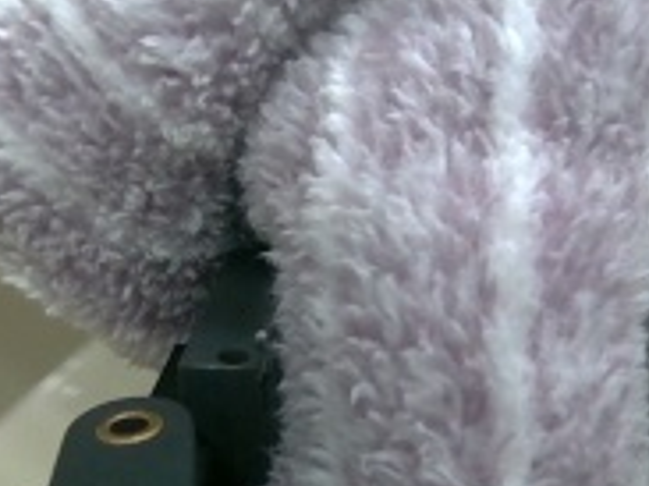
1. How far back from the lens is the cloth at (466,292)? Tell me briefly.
Maybe 68 millimetres.
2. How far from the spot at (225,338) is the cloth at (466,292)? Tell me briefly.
Close to 25 millimetres.
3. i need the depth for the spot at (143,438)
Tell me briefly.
Roughly 69 millimetres.
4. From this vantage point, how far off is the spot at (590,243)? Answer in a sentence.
The spot at (590,243) sits about 70 millimetres away.
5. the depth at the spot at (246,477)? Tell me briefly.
Somewhere near 75 millimetres.
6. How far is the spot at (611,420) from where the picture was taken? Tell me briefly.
67 millimetres, roughly.
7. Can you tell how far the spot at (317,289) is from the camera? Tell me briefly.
Approximately 73 millimetres.
